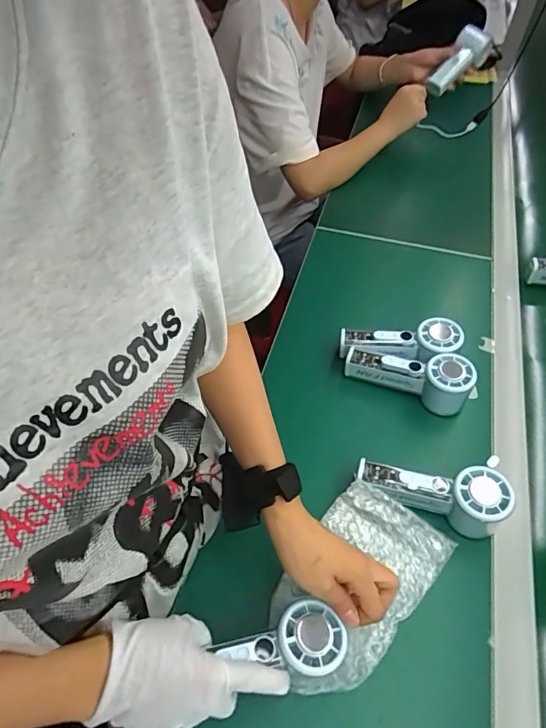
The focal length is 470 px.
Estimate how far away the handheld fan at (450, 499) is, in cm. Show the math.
Edges: (360, 459), (494, 529)
Actual size ≈ 16.3 cm
Apparent size = √((494 - 360)² + (529 - 459)²) = 151 px
Depth = focal length · actual size / apparent size = 470 · 16.3 / 151 = 50.7 cm
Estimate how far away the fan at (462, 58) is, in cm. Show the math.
Edges: (481, 30), (434, 96)
Actual size ≈ 16.2 cm
Apparent size = √((481 - 434)² + (96 - 30)²) = 81 px
Depth = focal length · actual size / apparent size = 470 · 16.2 / 81 = 94.0 cm
